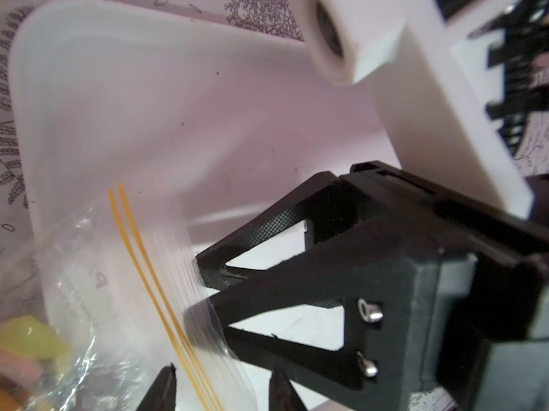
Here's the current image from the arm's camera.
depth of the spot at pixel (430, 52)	75 millimetres.
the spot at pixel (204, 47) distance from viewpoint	148 millimetres.
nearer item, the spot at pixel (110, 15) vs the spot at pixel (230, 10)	The spot at pixel (110, 15).
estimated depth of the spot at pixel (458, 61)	77 millimetres.
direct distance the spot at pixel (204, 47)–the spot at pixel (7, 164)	110 millimetres.
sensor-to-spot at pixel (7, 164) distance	99 millimetres.
